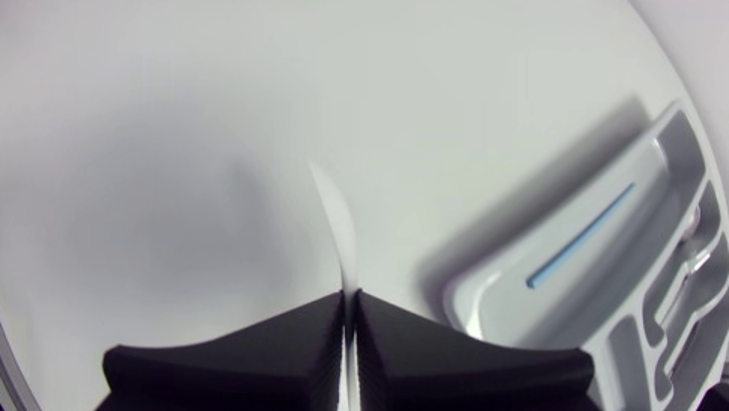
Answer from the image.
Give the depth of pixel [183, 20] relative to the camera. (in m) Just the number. 0.202
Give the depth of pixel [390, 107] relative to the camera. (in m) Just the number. 0.219
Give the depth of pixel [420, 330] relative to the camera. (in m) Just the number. 0.066
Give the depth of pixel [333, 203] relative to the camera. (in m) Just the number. 0.196
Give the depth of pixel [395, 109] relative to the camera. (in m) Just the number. 0.219
